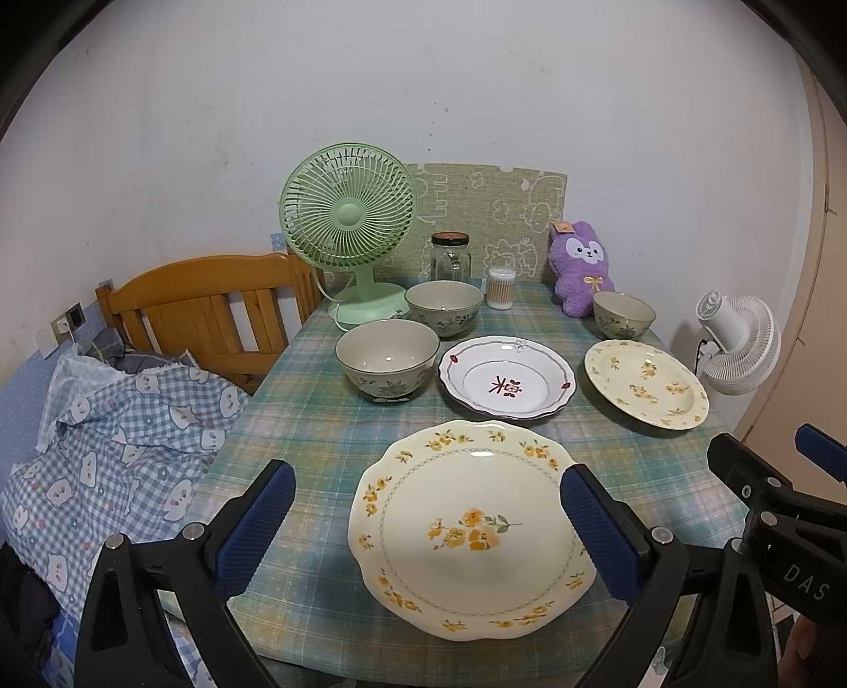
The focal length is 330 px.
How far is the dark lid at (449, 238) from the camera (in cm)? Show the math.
Physical size: about 7.0 cm
Endpoints: (431, 238), (469, 238)
Size in the image = 469 - 431 = 38 px
Distance = focal length * physical size / size in the image = 330 * 7.0 / 38 = 60.8 cm
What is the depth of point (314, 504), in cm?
28.6
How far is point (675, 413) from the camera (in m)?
0.348
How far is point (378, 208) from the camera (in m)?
0.440
